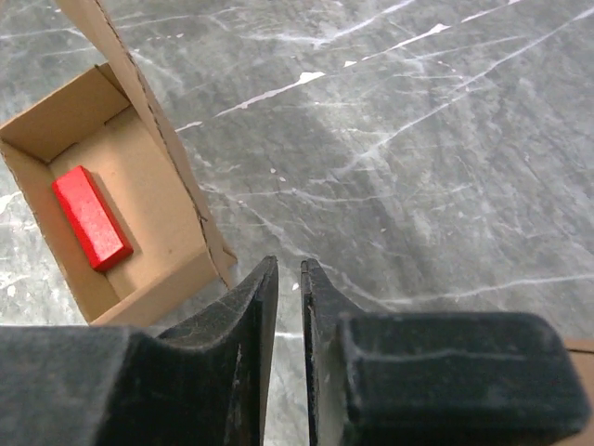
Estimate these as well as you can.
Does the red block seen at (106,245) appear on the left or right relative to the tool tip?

Left.

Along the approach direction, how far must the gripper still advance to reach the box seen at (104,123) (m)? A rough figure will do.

0.18 meters.

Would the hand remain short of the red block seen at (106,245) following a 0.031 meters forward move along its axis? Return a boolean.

True

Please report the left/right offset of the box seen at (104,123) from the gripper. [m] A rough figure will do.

Left by 0.17 meters.

